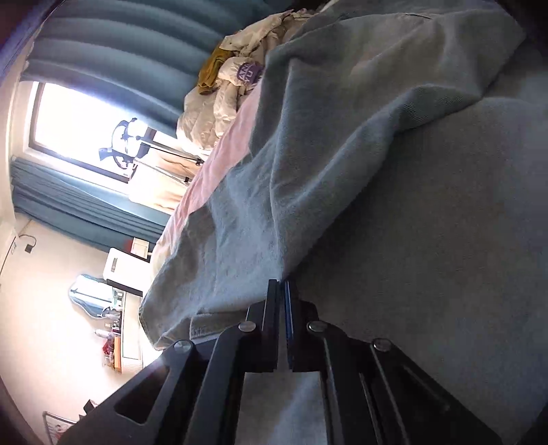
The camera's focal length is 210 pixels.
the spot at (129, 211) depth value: 55.3 inches
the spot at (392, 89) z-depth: 5.2 inches
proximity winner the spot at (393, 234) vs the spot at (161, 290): the spot at (393, 234)
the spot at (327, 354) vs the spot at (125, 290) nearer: the spot at (327, 354)
